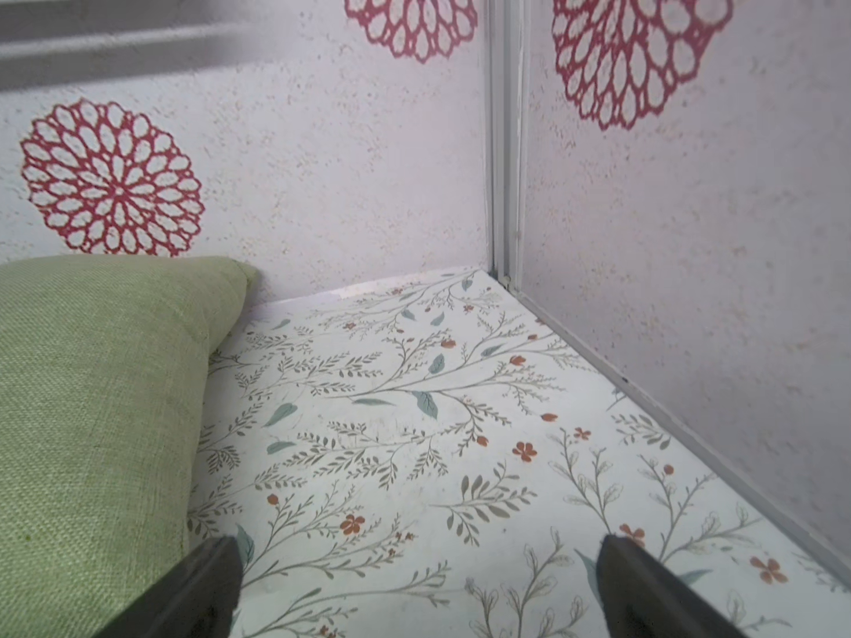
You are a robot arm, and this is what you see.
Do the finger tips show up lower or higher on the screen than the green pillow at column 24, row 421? Lower.
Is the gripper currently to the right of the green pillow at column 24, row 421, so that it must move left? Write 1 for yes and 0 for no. 1
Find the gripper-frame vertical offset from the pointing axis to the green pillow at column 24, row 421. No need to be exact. 3 centimeters down.
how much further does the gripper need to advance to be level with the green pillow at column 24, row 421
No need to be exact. Approx. 9 centimeters.
